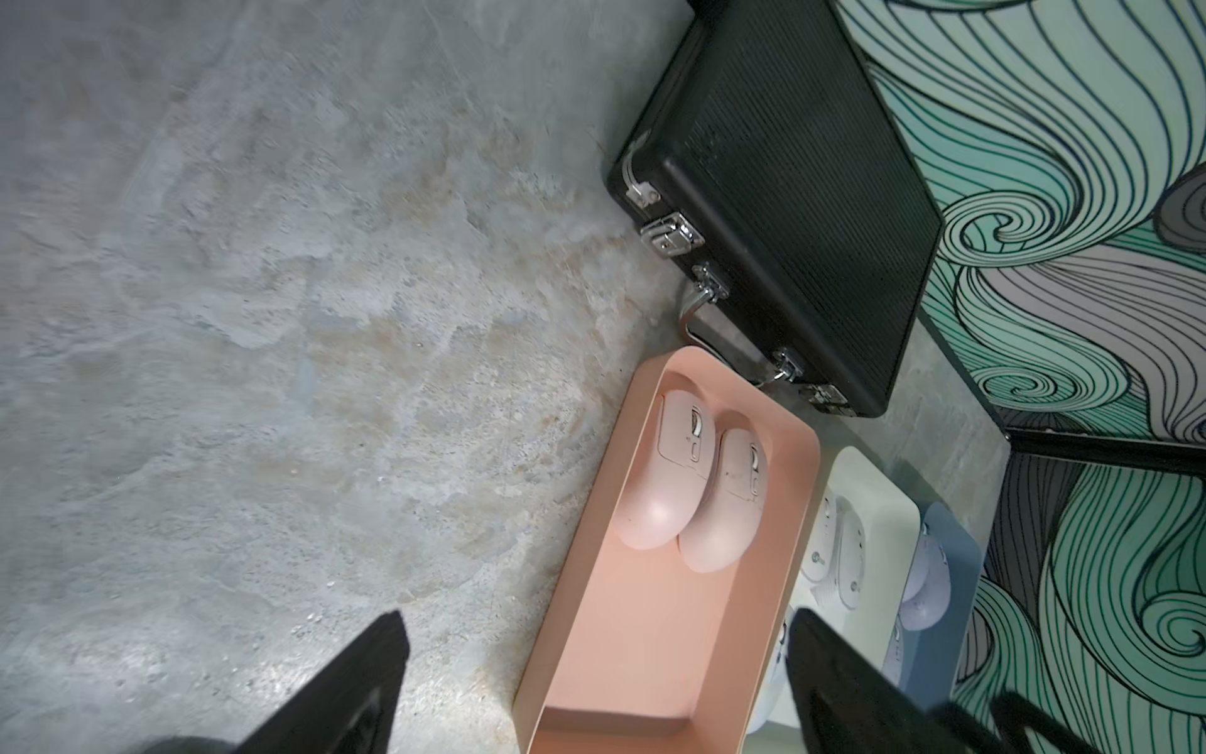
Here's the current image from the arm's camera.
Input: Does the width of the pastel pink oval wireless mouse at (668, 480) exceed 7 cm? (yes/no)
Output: no
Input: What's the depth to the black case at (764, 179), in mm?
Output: roughly 276 mm
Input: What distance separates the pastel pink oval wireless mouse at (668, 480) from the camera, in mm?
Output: roughly 285 mm
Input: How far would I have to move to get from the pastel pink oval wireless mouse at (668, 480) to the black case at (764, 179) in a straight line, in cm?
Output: roughly 19.6 cm
